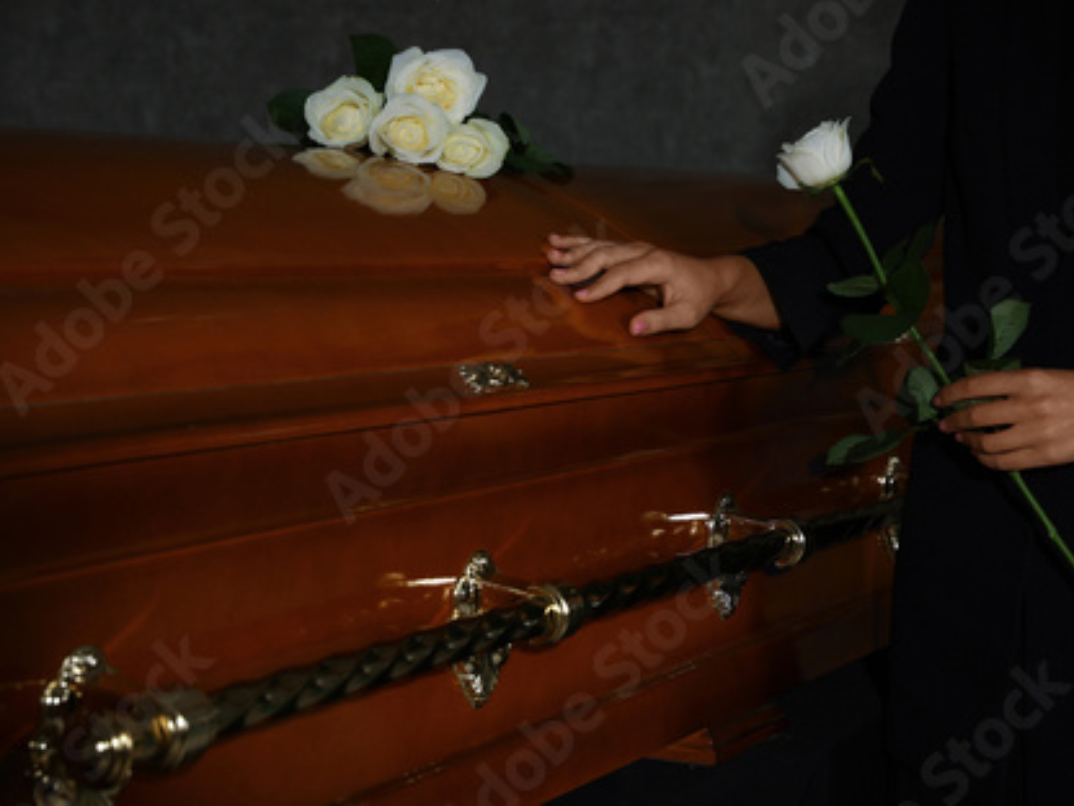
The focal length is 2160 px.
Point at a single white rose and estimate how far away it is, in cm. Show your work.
Position in the image: (437, 81)
Edge pixels: (391, 68), (481, 91)
Apparent size = sqrt((481 - 391)**2 + (91 - 68)**2) = 93 px
Real size ~ 7.5 cm
Distance from the camera = focal length * real size / apparent size = 2160 * 7.5 / 93 = 174.2 cm
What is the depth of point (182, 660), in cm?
122.5
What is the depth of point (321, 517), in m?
1.27
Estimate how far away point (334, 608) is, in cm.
129.8
